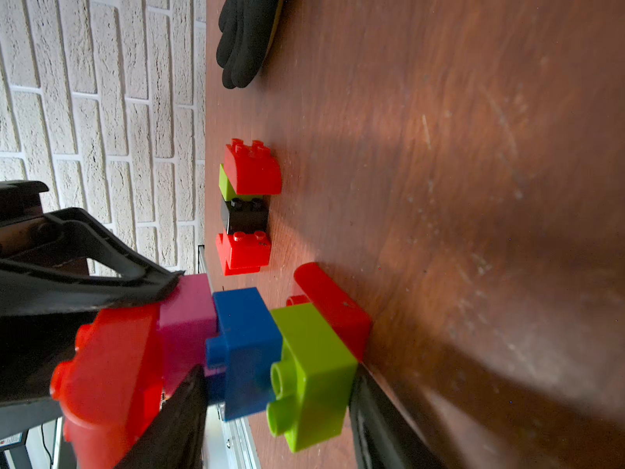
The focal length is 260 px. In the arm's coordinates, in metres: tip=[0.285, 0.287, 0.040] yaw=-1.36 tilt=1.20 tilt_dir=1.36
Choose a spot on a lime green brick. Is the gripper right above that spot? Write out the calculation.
Lime green brick: pixel (312, 373)
Spot straight below the gripper: (282, 380)
Gap right in the image ≈ 0.018 m
Gap up in the image ≈ 0.013 m
Image right, in the arm's axes = (cos(yaw), sin(yaw)) = (cos(-1.36), sin(-1.36)) = (0.209, -0.978)
Image up, in the arm's axes = (-sin(yaw), cos(yaw)) = (0.978, 0.209)
Move = gap right × image right + gap up × image up = 0.018 × (0.209, -0.978) + 0.013 × (0.978, 0.209) = (0.016, -0.015) m
New position = tip + move = (0.285, 0.287) + (0.016, -0.015) = (0.301, 0.272) m
Length of the move = √(0.016² + (-0.015)²) = 0.022 m
Lined up (within 0.02 m)? 0.022 ≥ 0.02, so no
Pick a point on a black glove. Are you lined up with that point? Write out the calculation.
Black glove: pixel (247, 22)
Spot straight below the gripper: (282, 380)
Gap right in the image ≈ -0.078 m
Gap up in the image ≈ 0.164 m
Image right, in the arm's axes = (cos(yaw), sin(yaw)) = (cos(-1.36), sin(-1.36)) = (0.209, -0.978)
Image up, in the arm's axes = (-sin(yaw), cos(yaw)) = (0.978, 0.209)
Move = gap right × image right + gap up × image up = -0.078 × (0.209, -0.978) + 0.164 × (0.978, 0.209) = (0.144, 0.111) m
New position = tip + move = (0.285, 0.287) + (0.144, 0.111) = (0.429, 0.398) m
Length of the move = √(0.144² + 0.111²) = 0.182 m
Lined up (within 0.02 m)? 0.182 ≥ 0.02, so no
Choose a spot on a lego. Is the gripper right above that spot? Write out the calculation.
Lego: pixel (245, 349)
Spot straight below the gripper: (282, 380)
Gap right in the image ≈ 0.002 m
Gap up in the image ≈ 0.015 m
Image right, in the arm's axes = (cos(yaw), sin(yaw)) = (cos(-1.36), sin(-1.36)) = (0.209, -0.978)
Image up, in the arm's axes = (-sin(yaw), cos(yaw)) = (0.978, 0.209)
Move = gap right × image right + gap up × image up = 0.002 × (0.209, -0.978) + 0.015 × (0.978, 0.209) = (0.015, 0.001) m
New position = tip + move = (0.285, 0.287) + (0.015, 0.001) = (0.300, 0.288) m
Length of the move = √(0.015² + 0.001²) = 0.015 m
Lined up (within 0.02 m)? 0.015 < 0.02, so yes
